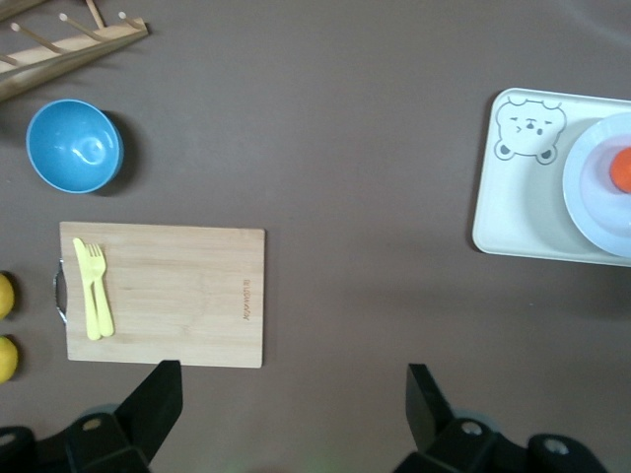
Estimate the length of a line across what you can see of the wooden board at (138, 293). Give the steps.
Real size ≈ 32.3 cm
Opposite edges: (67, 291), (262, 298)
Size in the image = √((262 − 67)² + (298 − 291)²) = 195 px
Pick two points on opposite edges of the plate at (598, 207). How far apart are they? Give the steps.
Real size ≈ 20.1 cm
Opposite edges: (596, 122), (596, 245)
Size in the image = 245 − 122 = 123 px
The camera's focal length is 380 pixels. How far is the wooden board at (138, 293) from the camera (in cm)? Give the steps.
Depth = focal length × real size / size in the image = 380 × 32.3 / 195 = 62.9 cm
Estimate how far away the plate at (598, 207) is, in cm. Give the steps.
Depth = focal length × real size / size in the image = 380 × 20.1 / 123 = 62.1 cm
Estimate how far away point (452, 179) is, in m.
0.624
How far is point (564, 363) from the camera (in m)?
0.673
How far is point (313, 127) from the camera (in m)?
0.609
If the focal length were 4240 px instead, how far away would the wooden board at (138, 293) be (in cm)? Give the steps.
Depth = focal length × real size / size in the image = 4240 × 32.3 / 195 = 702.3 cm
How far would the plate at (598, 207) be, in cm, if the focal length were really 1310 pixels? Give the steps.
Depth = focal length × real size / size in the image = 1310 × 20.1 / 123 = 214.1 cm
